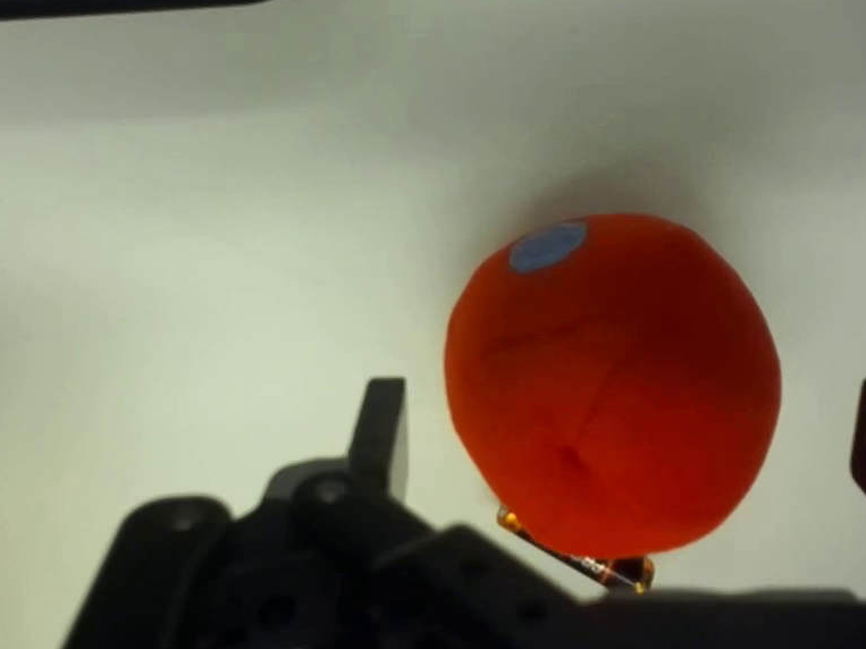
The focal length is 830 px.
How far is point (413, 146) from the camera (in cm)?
23.0
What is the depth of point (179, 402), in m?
0.260
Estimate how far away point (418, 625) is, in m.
0.090
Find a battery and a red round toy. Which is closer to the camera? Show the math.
Battery: at (631, 574), depth ≈ 25.2 cm
Red round toy: at (610, 388), depth ≈ 16.7 cm
Depths: 16.7 < 25.2
Answer: red round toy
